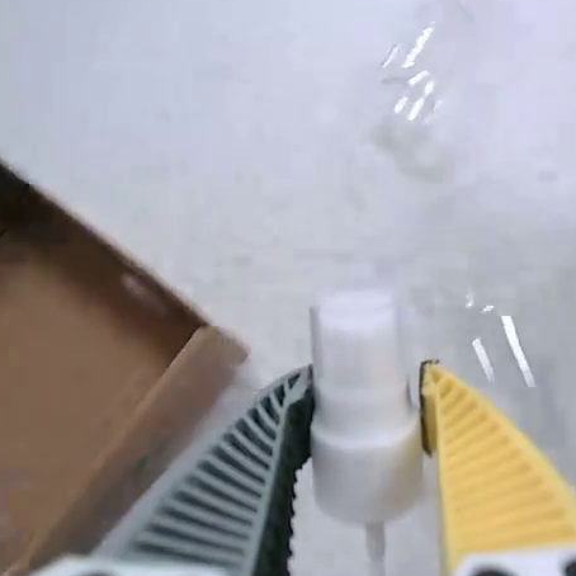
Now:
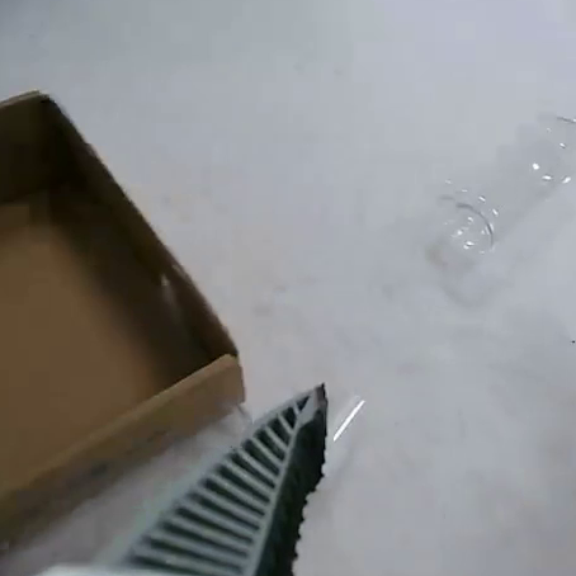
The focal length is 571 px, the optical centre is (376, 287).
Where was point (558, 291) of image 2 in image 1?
[509, 143]
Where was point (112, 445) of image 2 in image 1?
[137, 438]
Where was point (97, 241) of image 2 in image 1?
[69, 260]
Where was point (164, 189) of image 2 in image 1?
[107, 188]
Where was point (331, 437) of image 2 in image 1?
[334, 360]
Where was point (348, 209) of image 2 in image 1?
[281, 141]
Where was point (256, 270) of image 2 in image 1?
[217, 233]
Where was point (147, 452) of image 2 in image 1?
[177, 429]
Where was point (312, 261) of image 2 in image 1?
[265, 205]
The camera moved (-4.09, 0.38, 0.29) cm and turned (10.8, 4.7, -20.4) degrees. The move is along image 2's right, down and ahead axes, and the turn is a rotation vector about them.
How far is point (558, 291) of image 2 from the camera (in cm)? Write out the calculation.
In image 1: (509, 143)
Lens distortion: small
With the camera's turn undone = (509, 143) rotated by (-10.8, -4.7, 20.4) degrees = (480, 298)
Shift in x = 480 - 558 = -78 px
Pixels from centre = 480 - 376 = 104 px
Depth = (focal length * move right - pixels from centre * move ahead) / shift = (571 * (-4.09) - 104 * 0.29) / (-78) = (-2335.39 - 30.16) / (-78) = -2365.55 / (-78) = 30.3 cm
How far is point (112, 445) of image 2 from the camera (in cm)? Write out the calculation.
In image 1: (137, 438)
Lens distortion: small
With the camera's turn undone = (137, 438) rotated by (-10.8, -4.7, 20.4) degrees = (3, 453)
Shift in x = 3 - 112 = -109 px
Pixels from centre = 3 - 376 = -373 px
Depth = (focal length * move right - pixels from centre * move ahead) / shift = (571 * (-4.09) - (-373) * 0.29) / (-109) = (-2335.39 - (-108.17)) / (-109) = -2227.22 / (-109) = 20.4 cm
